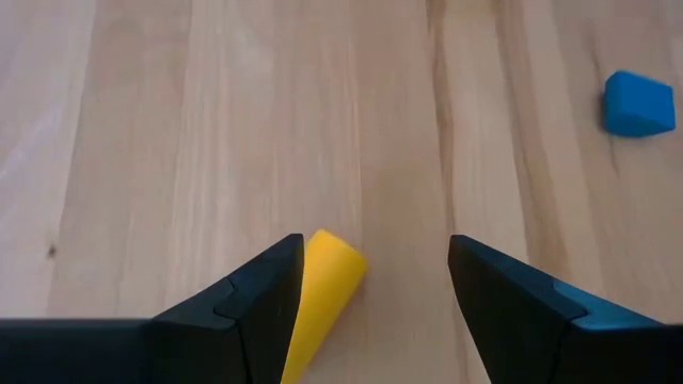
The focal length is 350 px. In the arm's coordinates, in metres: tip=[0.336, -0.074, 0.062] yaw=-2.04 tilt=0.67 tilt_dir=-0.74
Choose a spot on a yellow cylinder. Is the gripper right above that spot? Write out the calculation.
Yellow cylinder: pixel (335, 266)
Going straight down, the gripper lands at: (350, 266)
Offset right in the image ≈ -0.007 m
Offset up in the image ≈ 0.000 m
Image right, in the arm's axes = (cos(yaw), sin(yaw)) = (cos(-2.04), sin(-2.04)) = (-0.452, -0.892)
Image up, in the arm's axes = (-sin(yaw), cos(yaw)) = (0.892, -0.452)
Move = offset right × image right + offset up × image up = -0.007 × (-0.452, -0.892) + 0.000 × (0.892, -0.452) = (0.003, 0.006) m
Goal = tip + move = (0.336, -0.074) + (0.003, 0.006) = (0.339, -0.068) m
Distance to move = √(0.003² + 0.006²) = 0.007 m
Lined up (within 0.02 m)? 0.007 < 0.02, so yes
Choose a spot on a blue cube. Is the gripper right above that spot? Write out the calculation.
Blue cube: pixel (638, 97)
Going straight down, the gripper lands at: (350, 266)
Offset right in the image ≈ 0.175 m
Offset up in the image ≈ 0.101 m
Image right, in the arm's axes = (cos(yaw), sin(yaw)) = (cos(-2.04), sin(-2.04)) = (-0.452, -0.892)
Image up, in the arm's axes = (-sin(yaw), cos(yaw)) = (0.892, -0.452)
Move = offset right × image right + offset up × image up = 0.175 × (-0.452, -0.892) + 0.101 × (0.892, -0.452) = (0.011, -0.202) m
Goal = tip + move = (0.336, -0.074) + (0.011, -0.202) = (0.347, -0.276) m
Distance to move = √(0.011² + (-0.202)²) = 0.202 m
Lined up (within 0.02 m)? 0.202 ≥ 0.02, so no
